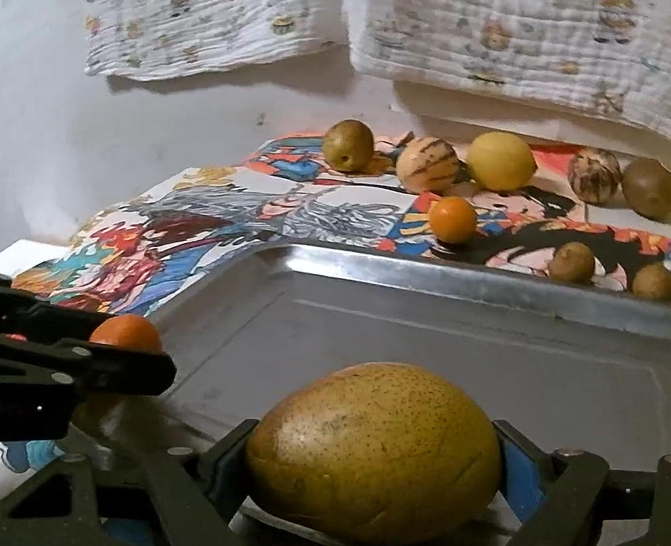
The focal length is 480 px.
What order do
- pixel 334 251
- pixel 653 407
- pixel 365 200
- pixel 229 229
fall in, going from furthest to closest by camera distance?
pixel 365 200
pixel 229 229
pixel 334 251
pixel 653 407

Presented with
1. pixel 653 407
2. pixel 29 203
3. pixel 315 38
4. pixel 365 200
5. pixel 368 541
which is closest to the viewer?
pixel 368 541

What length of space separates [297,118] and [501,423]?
558 mm

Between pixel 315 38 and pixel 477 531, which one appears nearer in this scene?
pixel 477 531

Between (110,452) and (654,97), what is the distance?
49.8cm

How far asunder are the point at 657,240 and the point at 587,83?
18.2 centimetres

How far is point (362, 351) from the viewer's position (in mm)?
239

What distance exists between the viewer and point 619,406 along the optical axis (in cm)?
18.3

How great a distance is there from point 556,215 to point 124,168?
73.6 cm

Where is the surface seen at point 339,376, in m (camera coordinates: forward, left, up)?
(0.120, -0.001, -0.025)

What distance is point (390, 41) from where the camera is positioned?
0.45 meters

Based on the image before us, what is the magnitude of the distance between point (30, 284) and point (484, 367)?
33.4 centimetres

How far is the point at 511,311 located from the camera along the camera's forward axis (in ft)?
0.84

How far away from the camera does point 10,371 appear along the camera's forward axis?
0.386 feet

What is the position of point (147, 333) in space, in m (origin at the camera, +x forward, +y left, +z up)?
(0.196, 0.079, -0.024)

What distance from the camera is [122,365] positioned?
0.560 feet

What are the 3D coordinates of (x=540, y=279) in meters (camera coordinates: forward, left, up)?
(0.258, -0.114, -0.003)

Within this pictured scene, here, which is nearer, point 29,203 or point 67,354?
point 67,354

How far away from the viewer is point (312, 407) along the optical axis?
0.11 metres

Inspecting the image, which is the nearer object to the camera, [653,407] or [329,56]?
[653,407]

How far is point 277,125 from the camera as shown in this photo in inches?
25.00

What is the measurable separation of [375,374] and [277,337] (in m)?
0.14

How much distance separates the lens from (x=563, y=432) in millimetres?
177
